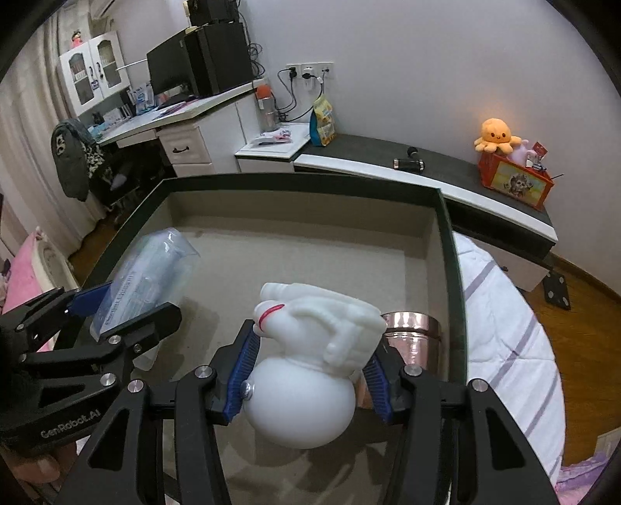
Prompt: How far does the camera sit from the spot at (x=441, y=113)? No need to be exact.
Response: 77 cm

Prompt: Along the viewing direction, how far away is the spot at (x=274, y=267)? No need to be exact.
Response: 20 cm

Prompt: So how far away from us is the spot at (x=222, y=215) in this picture? No need to be exact.
Response: 24 cm

Prompt: The spot at (x=124, y=188) is how far from the camera? No need to be exact.
Response: 123 cm

Prompt: Which is the more distant of the spot at (x=447, y=134) and the spot at (x=387, y=396)?
Response: the spot at (x=447, y=134)

